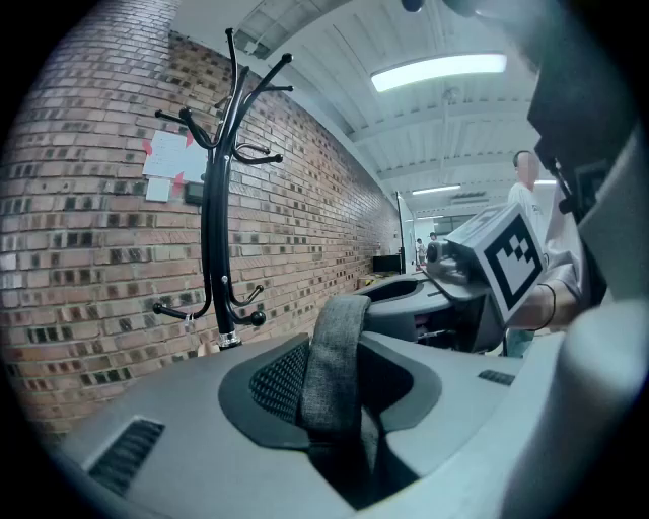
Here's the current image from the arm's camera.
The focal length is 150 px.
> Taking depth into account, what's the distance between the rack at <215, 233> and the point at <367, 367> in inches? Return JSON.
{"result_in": 12.0}
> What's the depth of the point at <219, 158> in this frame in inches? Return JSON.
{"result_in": 9.3}
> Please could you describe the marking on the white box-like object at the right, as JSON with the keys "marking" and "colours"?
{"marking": "a square, blocky fiducial-style pattern", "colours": ["black", "white"]}
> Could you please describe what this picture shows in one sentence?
A wide-angle view of an indoor workspace shows a black coat stand beside a brick wall, with grey equipment and a dark fabric strap in the foreground and people further back under bright ceiling lights.
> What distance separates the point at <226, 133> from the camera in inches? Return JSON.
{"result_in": 8.8}
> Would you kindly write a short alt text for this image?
Fisheye view of a room with a black coat stand, a brick wall and grey equipment up close.
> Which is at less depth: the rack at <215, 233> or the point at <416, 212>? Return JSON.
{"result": "rack at <215, 233>"}
